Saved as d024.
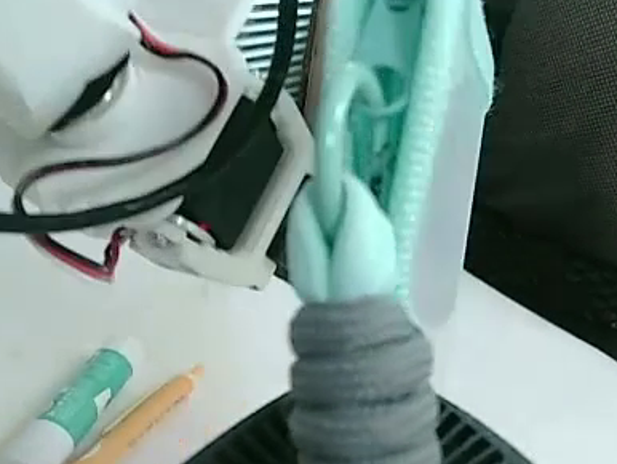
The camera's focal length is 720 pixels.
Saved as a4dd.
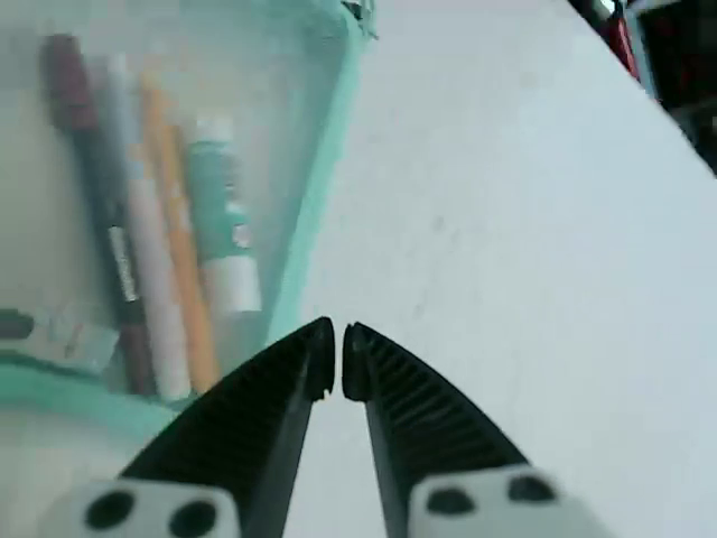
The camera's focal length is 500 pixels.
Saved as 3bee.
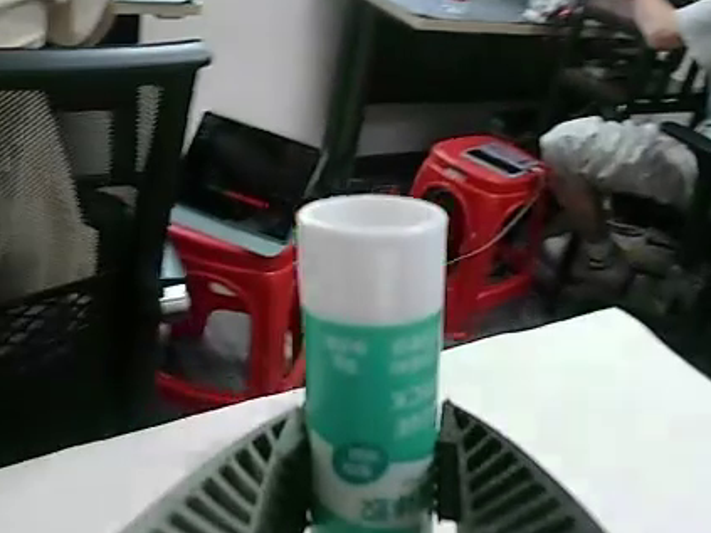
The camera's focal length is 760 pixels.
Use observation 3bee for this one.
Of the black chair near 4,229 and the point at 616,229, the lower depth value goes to the black chair near 4,229.
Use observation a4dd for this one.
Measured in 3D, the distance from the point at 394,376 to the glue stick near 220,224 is fifteen centimetres.
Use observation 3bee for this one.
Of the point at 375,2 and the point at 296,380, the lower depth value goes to the point at 296,380.
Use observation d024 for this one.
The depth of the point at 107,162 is twenty-three centimetres.
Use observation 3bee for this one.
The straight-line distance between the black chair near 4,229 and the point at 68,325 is thirteen centimetres.
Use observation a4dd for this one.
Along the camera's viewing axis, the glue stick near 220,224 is twenty-three centimetres out.
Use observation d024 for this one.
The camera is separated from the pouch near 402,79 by eleven centimetres.
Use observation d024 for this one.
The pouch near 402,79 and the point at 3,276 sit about thirty-three centimetres from each other.
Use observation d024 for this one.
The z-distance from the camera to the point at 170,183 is twenty-three centimetres.
